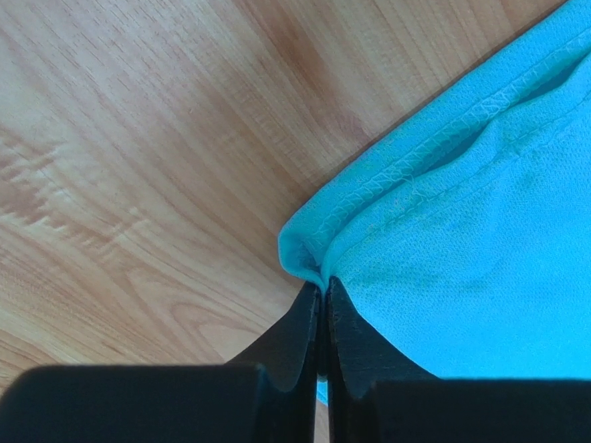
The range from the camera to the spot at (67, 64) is 110 mm.
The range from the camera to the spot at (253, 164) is 127 mm.
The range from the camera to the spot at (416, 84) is 119 mm.
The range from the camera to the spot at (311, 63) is 114 mm.
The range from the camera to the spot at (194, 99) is 117 mm.
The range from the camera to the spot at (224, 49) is 111 mm.
